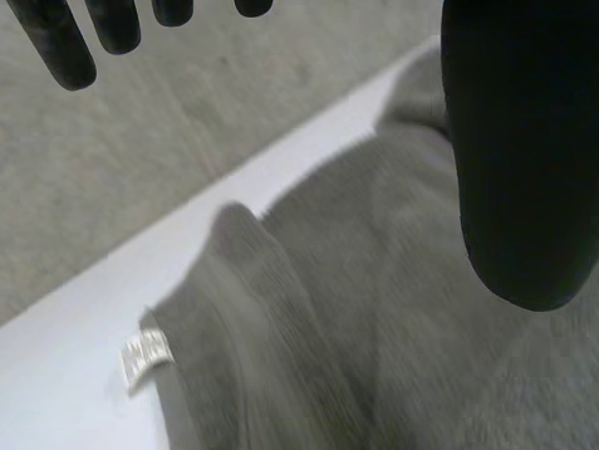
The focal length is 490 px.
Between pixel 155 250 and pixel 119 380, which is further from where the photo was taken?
pixel 155 250

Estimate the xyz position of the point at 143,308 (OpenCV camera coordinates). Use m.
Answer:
(-0.156, 0.083, 0.489)

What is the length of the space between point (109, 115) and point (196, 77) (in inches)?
5.40

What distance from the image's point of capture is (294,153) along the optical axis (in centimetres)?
69.2

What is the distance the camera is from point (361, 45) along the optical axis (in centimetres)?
83.1

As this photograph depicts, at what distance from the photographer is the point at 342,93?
830 millimetres

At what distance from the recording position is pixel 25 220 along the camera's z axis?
0.64 meters

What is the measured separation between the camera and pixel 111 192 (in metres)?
0.68

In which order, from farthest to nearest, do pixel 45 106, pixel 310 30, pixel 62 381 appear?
1. pixel 310 30
2. pixel 45 106
3. pixel 62 381

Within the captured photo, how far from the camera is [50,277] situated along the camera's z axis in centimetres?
66.4

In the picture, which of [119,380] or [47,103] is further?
[47,103]

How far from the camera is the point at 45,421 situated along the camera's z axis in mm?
389

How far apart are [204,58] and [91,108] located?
178mm

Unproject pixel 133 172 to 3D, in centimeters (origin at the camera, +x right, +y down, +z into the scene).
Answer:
(-23.8, -7.5, 69.1)

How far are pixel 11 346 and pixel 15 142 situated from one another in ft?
0.84

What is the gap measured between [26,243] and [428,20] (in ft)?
2.50

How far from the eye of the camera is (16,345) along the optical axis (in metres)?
0.56
